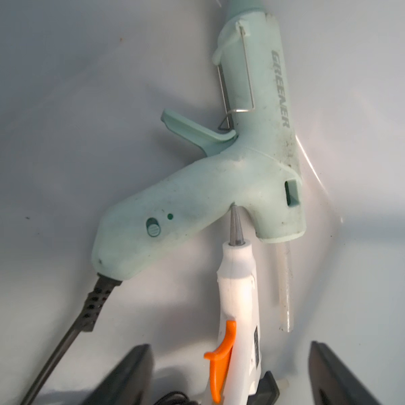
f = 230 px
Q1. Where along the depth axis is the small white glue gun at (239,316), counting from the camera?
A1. 0.131 meters or so.

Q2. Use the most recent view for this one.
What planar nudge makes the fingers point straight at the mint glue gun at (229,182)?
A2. Needs 0.002 meters left and 0.046 meters up to point at the mint glue gun at (229,182).

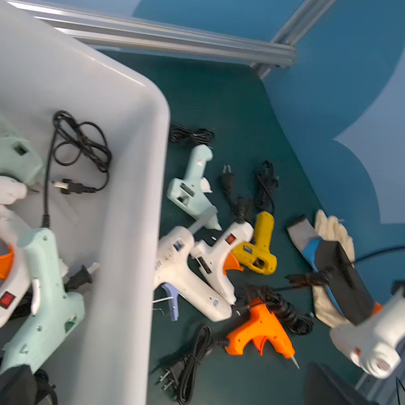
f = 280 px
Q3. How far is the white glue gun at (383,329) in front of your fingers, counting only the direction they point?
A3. Still 0.121 meters.

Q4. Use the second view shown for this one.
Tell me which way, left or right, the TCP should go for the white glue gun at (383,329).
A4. Confirmed: right.

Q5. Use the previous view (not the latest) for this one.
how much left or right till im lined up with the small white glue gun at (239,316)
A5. Probably 0.004 meters right.

